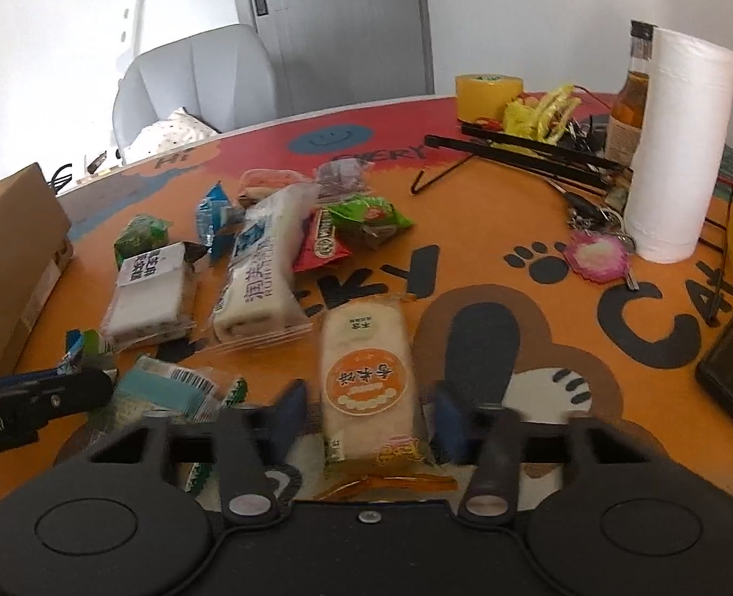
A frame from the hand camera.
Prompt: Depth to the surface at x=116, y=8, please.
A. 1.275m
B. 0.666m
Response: A

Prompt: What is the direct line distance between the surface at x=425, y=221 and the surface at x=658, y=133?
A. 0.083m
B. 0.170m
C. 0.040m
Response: B

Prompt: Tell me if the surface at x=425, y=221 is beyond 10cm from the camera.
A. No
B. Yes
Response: B

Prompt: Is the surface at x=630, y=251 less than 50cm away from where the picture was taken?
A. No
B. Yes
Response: B

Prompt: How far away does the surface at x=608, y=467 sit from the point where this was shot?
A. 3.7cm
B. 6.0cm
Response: B

